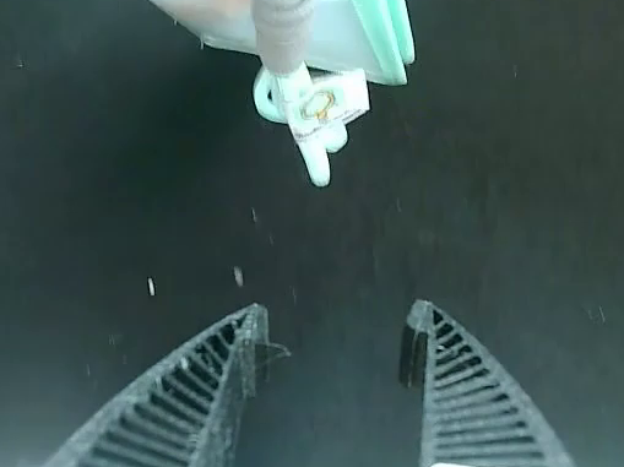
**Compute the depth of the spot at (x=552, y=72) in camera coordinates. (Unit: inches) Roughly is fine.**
Roughly 13 inches from the viewpoint.

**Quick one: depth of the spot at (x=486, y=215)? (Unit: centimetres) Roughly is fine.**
30 centimetres.

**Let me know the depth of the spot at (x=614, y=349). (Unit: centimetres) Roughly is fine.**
29 centimetres.

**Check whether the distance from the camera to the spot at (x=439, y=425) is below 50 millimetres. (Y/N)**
N

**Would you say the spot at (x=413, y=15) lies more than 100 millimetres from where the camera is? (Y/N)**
Y

